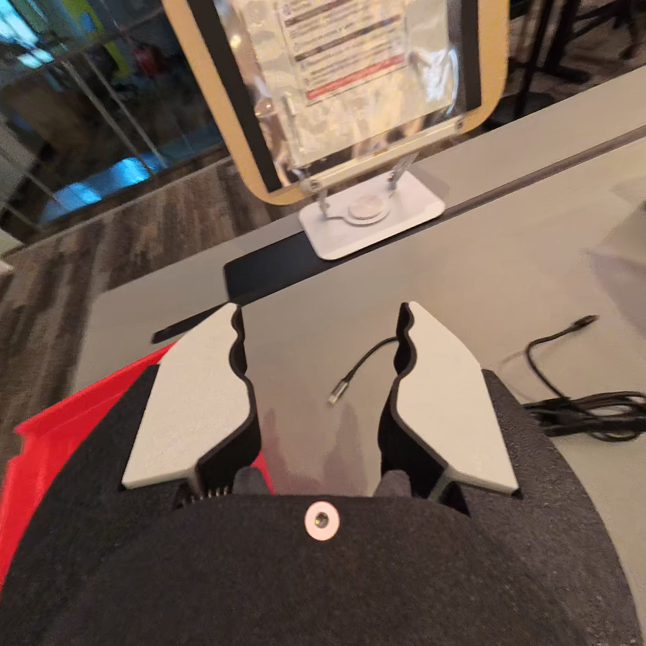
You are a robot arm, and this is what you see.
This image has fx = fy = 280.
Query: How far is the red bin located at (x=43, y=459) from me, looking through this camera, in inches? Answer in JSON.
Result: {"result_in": 11.6}
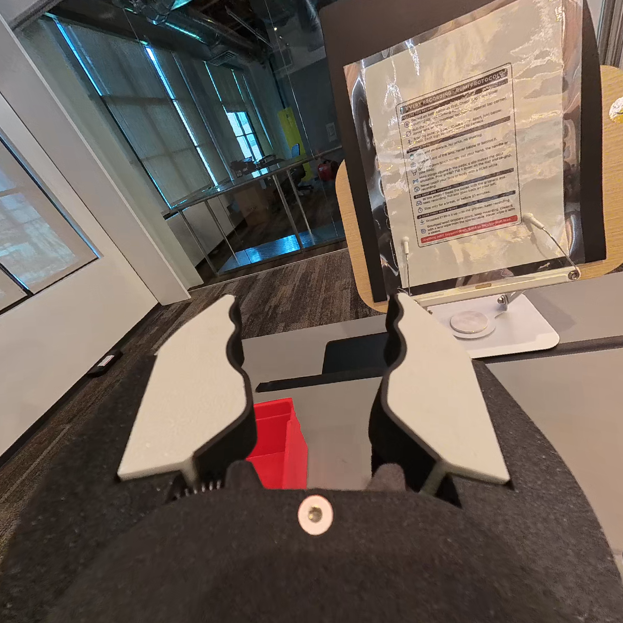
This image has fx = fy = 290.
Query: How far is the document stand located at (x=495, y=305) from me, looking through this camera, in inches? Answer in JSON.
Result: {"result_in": 20.9}
